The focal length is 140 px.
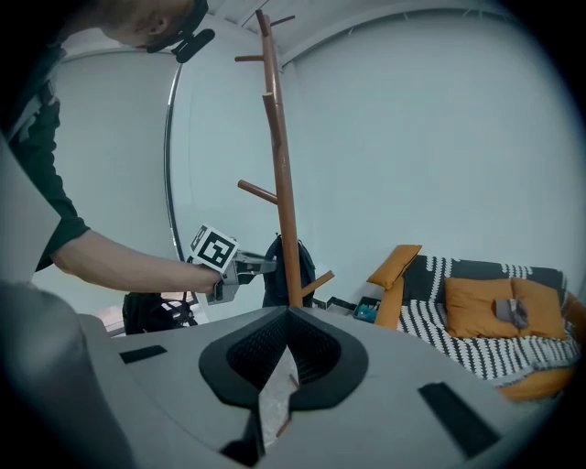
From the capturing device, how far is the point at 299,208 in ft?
4.05

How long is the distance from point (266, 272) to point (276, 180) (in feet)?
0.66

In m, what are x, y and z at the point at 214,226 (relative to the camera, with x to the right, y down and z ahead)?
(-0.448, -0.055, 0.742)

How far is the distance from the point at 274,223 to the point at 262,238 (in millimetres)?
154

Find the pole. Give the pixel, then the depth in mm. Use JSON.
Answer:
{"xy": [280, 165], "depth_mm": 246}

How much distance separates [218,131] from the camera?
66.7 centimetres

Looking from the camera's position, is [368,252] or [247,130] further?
[368,252]

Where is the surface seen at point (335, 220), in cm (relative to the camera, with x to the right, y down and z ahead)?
(35.4, -12.9, 109.2)

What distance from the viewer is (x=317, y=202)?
115.4 centimetres

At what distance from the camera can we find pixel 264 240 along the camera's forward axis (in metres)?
1.01

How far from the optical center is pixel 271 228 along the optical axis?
1.05m

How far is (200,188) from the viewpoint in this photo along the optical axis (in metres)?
0.66

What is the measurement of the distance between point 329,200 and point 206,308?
3.991 feet

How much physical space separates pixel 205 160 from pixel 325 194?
2.900ft

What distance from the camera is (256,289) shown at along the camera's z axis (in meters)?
1.02

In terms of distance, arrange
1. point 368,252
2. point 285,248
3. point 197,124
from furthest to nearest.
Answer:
point 368,252, point 197,124, point 285,248

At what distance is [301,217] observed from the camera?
1247 millimetres
